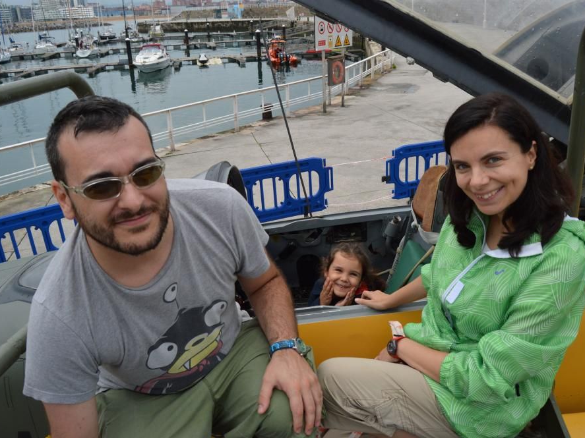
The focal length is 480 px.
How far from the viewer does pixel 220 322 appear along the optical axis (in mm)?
1739

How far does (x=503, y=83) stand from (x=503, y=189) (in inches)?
32.1

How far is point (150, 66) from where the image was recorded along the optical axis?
4459cm

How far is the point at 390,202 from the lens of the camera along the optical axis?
7457 mm

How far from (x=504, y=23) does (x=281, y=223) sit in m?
2.08

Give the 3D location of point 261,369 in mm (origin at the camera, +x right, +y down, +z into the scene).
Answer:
(-112, 548, 1749)

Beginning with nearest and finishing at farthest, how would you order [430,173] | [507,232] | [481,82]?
[507,232], [481,82], [430,173]

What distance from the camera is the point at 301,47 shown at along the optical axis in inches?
2053

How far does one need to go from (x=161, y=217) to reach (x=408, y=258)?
1801 mm

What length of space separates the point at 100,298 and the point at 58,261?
182 mm

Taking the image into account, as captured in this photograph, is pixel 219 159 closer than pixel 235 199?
No

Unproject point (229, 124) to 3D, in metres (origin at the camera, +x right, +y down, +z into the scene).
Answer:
(-2.90, -4.36, 22.14)

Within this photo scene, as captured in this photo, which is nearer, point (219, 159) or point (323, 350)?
point (323, 350)

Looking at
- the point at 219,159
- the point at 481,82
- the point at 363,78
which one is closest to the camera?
the point at 481,82

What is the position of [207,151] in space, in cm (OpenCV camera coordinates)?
(-203, -162, 1154)

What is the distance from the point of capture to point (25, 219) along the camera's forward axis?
17.1ft

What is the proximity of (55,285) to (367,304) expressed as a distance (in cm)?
129

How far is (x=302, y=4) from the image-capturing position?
2113mm

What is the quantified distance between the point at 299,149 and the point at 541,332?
9.47 metres

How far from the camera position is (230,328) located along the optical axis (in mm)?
1810

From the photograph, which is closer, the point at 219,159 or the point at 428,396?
the point at 428,396

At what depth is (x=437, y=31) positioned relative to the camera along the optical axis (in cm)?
210

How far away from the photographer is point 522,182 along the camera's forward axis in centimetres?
155
